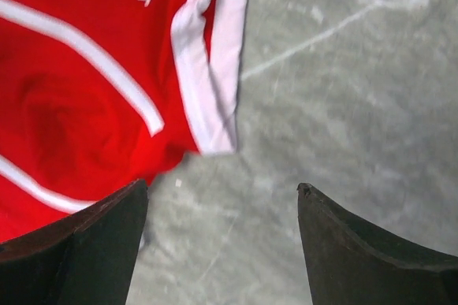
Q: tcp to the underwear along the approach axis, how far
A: 86 mm
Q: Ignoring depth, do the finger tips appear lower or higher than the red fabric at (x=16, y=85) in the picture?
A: lower
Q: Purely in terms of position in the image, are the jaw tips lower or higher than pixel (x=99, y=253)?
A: higher
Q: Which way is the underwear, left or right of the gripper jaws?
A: left
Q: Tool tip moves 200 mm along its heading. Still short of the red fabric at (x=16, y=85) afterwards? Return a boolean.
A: false
